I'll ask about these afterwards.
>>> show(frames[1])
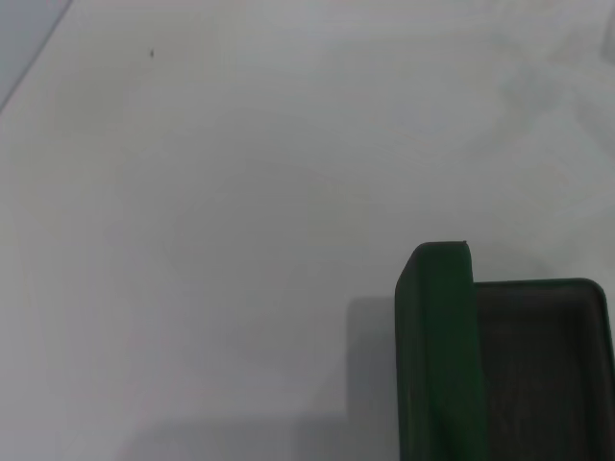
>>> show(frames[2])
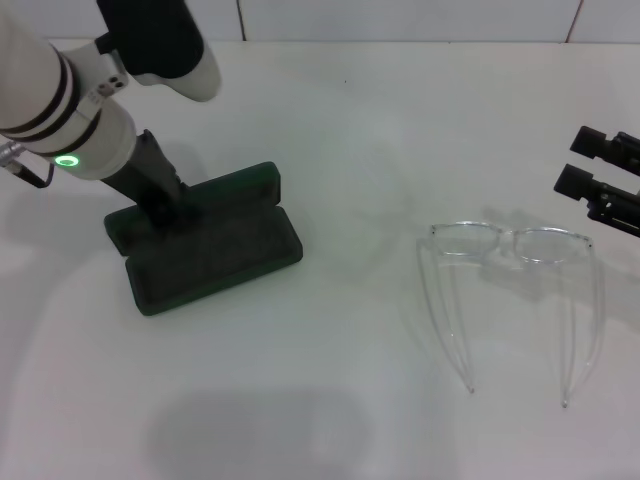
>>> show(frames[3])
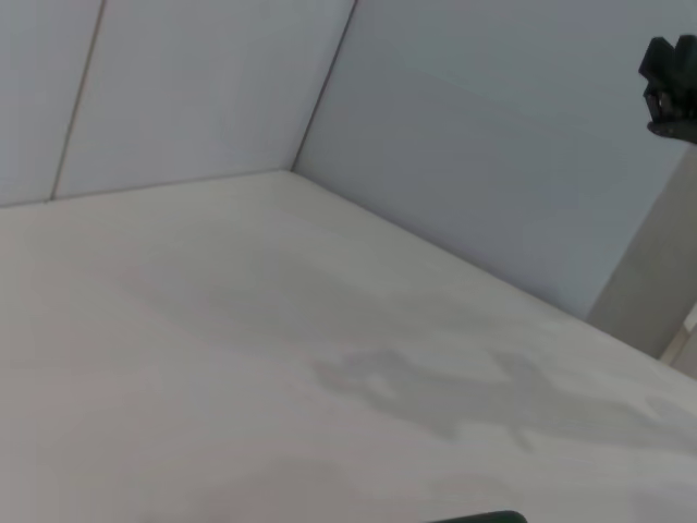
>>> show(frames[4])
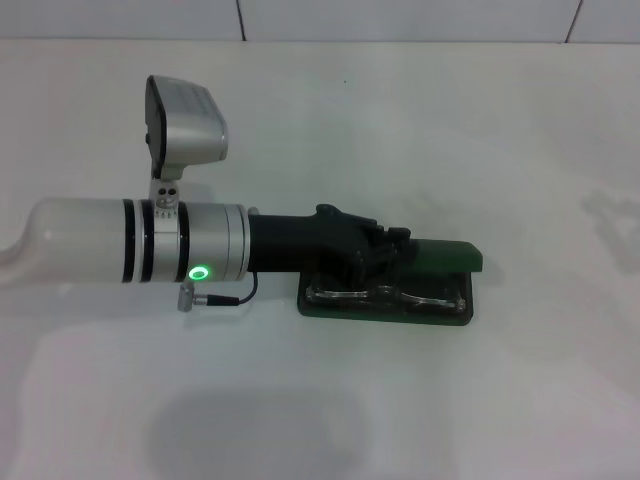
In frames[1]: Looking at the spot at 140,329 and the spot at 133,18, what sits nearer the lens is the spot at 140,329.
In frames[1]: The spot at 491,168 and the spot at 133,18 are 22.1 cm apart.
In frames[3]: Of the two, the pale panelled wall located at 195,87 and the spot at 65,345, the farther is the pale panelled wall located at 195,87.
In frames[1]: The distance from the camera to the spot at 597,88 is 27.4 cm.
